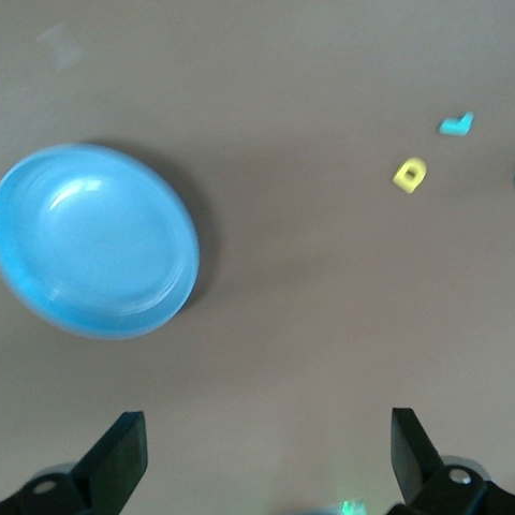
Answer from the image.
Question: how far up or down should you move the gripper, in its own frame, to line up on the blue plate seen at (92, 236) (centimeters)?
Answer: up by 6.6

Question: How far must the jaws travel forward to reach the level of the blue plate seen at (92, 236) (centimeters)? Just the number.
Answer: 25.7

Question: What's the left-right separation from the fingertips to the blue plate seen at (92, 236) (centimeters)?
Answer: left by 19.5

